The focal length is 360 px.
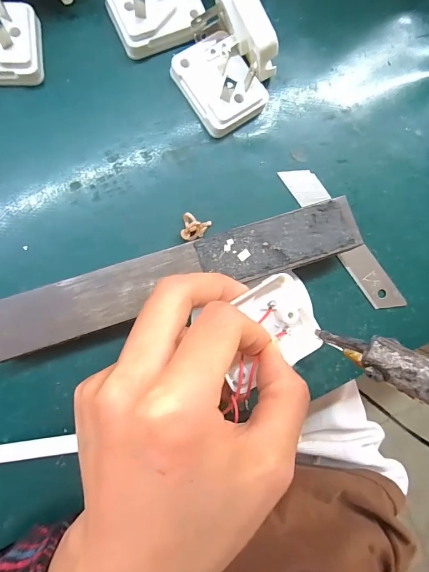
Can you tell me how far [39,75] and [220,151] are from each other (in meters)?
0.103

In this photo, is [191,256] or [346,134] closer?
[191,256]

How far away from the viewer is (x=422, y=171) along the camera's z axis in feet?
0.715

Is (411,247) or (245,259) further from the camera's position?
(411,247)

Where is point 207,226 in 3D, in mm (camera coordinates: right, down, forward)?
(-4, -33, 195)

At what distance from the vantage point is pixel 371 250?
0.211m

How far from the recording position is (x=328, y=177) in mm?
209

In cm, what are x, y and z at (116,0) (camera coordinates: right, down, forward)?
(-5.1, -14.9, 18.0)

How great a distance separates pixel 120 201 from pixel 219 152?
0.062 meters

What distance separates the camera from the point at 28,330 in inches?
6.42

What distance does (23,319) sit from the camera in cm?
16.4

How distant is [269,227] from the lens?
180 mm

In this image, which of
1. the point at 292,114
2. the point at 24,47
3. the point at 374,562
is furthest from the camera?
the point at 374,562

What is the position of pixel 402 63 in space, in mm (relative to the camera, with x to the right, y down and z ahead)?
(117, -138, 218)

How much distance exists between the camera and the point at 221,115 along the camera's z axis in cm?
18.7

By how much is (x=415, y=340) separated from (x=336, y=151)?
12.1cm

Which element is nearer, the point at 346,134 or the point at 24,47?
the point at 24,47

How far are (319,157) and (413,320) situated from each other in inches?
4.37

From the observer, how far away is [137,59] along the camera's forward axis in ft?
0.632

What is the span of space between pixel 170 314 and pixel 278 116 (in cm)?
14.2

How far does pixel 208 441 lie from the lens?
0.110 m

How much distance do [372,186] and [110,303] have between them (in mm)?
165

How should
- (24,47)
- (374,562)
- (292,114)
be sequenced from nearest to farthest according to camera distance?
(24,47) < (292,114) < (374,562)
